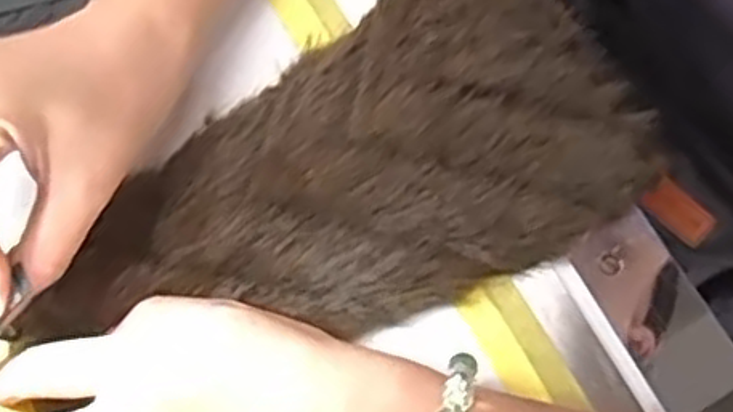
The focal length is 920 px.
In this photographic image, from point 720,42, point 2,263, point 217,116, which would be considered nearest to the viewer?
point 2,263

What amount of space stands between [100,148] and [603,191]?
0.181 m

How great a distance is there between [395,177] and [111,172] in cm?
10.1

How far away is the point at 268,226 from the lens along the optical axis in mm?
348

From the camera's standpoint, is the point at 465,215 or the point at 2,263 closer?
the point at 2,263

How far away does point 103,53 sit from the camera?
1.044ft

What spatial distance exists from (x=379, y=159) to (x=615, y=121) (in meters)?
0.091

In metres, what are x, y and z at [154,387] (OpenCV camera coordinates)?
(-0.069, 0.060, 0.311)

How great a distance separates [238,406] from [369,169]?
10.0cm

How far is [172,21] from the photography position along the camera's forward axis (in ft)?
1.106

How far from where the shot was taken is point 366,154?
0.346 m

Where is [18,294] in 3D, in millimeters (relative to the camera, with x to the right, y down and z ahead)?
(-114, 29, 312)

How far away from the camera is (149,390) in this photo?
31.0 cm

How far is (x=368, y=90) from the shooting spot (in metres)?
0.351

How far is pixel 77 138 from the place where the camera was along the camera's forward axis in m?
0.309

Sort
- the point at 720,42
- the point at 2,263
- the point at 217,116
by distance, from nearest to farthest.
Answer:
1. the point at 2,263
2. the point at 720,42
3. the point at 217,116

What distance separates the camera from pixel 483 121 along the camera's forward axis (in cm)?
34.3

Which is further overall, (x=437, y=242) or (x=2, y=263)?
(x=437, y=242)

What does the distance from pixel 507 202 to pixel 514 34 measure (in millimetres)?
69

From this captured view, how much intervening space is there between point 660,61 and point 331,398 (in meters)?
0.226

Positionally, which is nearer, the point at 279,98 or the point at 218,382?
the point at 218,382

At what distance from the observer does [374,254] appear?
339 millimetres

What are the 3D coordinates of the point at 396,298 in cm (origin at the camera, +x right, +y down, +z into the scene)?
(1.1, 3.4, 33.9)
